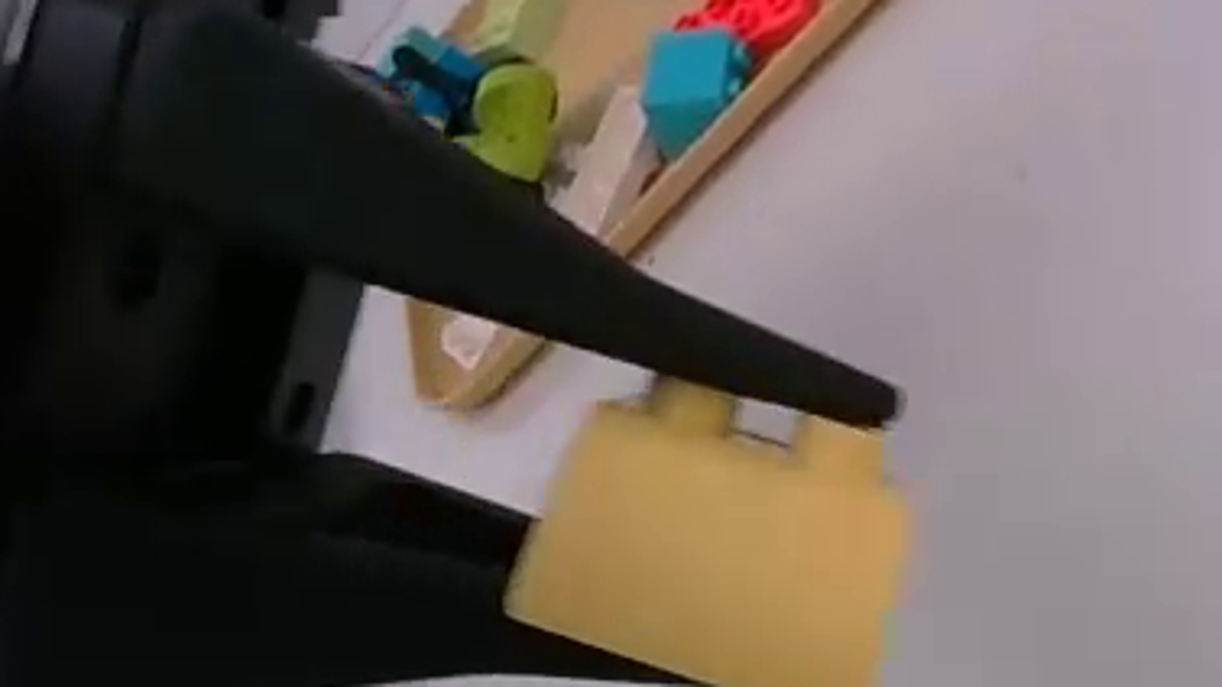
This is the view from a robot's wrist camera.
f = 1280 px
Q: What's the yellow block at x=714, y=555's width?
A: 32mm
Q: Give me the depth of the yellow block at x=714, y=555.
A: 114mm
